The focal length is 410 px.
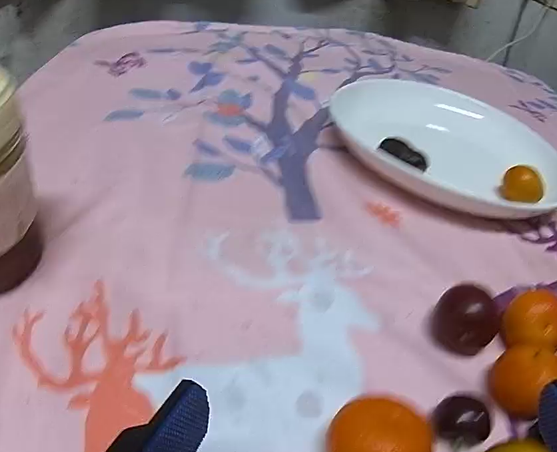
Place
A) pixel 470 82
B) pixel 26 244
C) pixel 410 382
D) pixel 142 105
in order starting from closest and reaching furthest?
pixel 410 382, pixel 26 244, pixel 142 105, pixel 470 82

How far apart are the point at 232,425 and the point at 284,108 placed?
32.9cm

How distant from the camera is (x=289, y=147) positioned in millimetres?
361

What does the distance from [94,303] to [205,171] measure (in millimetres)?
144

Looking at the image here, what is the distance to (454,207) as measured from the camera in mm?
295

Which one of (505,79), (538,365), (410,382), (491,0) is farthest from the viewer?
(491,0)

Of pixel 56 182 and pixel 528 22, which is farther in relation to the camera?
pixel 528 22

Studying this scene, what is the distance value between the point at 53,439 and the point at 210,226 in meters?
0.166

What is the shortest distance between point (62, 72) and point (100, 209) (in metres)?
0.301

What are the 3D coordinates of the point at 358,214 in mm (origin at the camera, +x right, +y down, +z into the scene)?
(58, -9, 297)

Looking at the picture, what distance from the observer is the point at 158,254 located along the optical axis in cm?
25.0

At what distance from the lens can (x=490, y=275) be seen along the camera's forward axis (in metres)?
0.259

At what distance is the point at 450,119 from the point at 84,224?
0.403 metres

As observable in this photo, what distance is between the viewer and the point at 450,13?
40.56 inches

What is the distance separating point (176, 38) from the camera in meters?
0.563

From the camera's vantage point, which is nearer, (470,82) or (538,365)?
(538,365)

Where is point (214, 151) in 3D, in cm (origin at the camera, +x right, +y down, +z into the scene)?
(-5.6, -6.4, 34.7)

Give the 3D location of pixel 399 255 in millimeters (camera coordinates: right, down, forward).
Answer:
(81, 19, 267)

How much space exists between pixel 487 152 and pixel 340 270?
0.881ft

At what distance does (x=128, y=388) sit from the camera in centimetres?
18.0

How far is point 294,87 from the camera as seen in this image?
0.462 m

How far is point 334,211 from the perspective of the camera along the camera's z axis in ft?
0.976

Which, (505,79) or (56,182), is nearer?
(56,182)
